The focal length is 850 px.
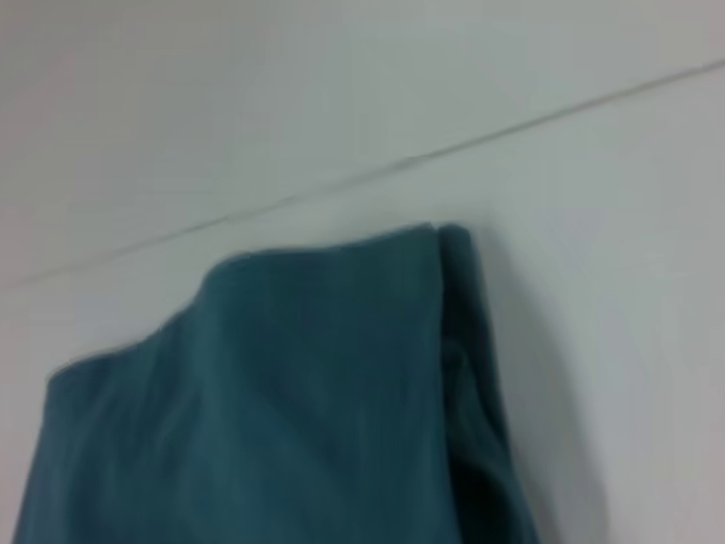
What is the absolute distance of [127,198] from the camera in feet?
1.783

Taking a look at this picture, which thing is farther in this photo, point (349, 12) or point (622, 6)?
point (349, 12)

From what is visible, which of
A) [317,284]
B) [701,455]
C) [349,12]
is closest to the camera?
[701,455]

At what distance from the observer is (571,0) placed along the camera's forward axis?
0.406 m

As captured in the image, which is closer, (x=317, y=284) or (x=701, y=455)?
(x=701, y=455)

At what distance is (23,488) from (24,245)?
179 millimetres

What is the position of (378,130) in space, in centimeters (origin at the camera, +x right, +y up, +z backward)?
(0.8, 7.3, -44.3)

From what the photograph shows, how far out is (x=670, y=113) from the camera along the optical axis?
353mm

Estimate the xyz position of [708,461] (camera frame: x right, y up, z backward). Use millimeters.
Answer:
(116, -64, -292)

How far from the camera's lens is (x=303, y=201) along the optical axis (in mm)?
453

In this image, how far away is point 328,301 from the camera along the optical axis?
0.368 metres

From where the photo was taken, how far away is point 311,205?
44.8 centimetres

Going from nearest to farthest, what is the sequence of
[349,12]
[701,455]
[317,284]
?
[701,455] < [317,284] < [349,12]

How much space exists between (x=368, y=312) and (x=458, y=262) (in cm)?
4.7

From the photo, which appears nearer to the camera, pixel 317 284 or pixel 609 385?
pixel 609 385

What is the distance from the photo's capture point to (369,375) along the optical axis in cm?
33.6

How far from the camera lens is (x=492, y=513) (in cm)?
31.8

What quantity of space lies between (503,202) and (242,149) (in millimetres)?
182

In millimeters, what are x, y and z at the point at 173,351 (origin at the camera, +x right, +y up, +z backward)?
(-89, -37, -404)

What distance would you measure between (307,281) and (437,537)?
0.413ft

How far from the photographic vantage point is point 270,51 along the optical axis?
0.522 meters

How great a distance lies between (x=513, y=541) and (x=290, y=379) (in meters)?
0.107

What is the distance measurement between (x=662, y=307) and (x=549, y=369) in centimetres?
4.8
